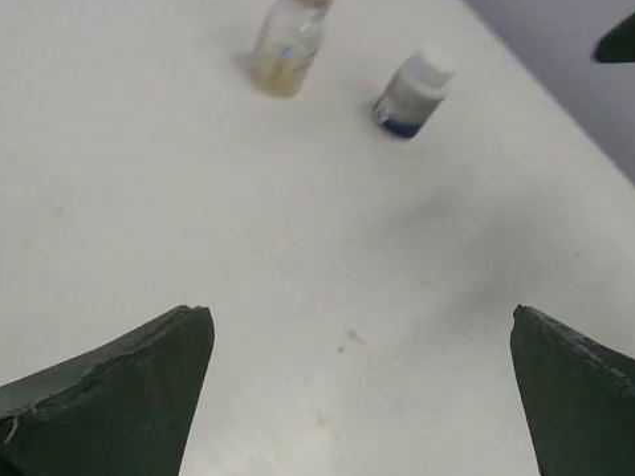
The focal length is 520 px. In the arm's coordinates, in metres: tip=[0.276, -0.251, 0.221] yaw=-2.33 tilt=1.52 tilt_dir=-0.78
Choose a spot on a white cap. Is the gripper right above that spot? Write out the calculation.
White cap: at (431, 64)
Going straight down, the gripper lands at: (214, 473)
Gap right in the picture ≈ 0.110 m
Gap up in the picture ≈ 0.327 m
Picture right, in the arm's axes = (cos(yaw), sin(yaw)) = (cos(-2.33), sin(-2.33)) = (-0.688, -0.725)
Picture up, in the arm's axes = (-sin(yaw), cos(yaw)) = (0.725, -0.688)
Move = gap right * picture right + gap up * picture up = 0.110 * (-0.688, -0.725) + 0.327 * (0.725, -0.688) = (0.161, -0.305) m
Goal = tip + move = (0.276, -0.251) + (0.161, -0.305) = (0.437, -0.556) m
Length of the move = sqrt(0.161^2 + (-0.305)^2) = 0.345 m
Lined up (within 0.02 m)? 0.345 >= 0.02, so no
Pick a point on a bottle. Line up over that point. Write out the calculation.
Bottle: at (293, 29)
Going straight down, the gripper lands at: (214, 473)
Gap right in the picture ≈ -0.010 m, after correcting for the viewing angle (in raw pixels, the point is right of the landing spot)
Gap up in the picture ≈ 0.323 m
Picture right, in the arm's axes = (cos(yaw), sin(yaw)) = (cos(-2.33), sin(-2.33)) = (-0.688, -0.725)
Picture up, in the arm's axes = (-sin(yaw), cos(yaw)) = (0.725, -0.688)
Move = gap right * picture right + gap up * picture up = -0.010 * (-0.688, -0.725) + 0.323 * (0.725, -0.688) = (0.241, -0.215) m
Goal = tip + move = (0.276, -0.251) + (0.241, -0.215) = (0.517, -0.466) m
Length of the move = sqrt(0.241^2 + (-0.215)^2) = 0.323 m
Lined up before the move (within 0.02 m)? 0.323 >= 0.02, so no
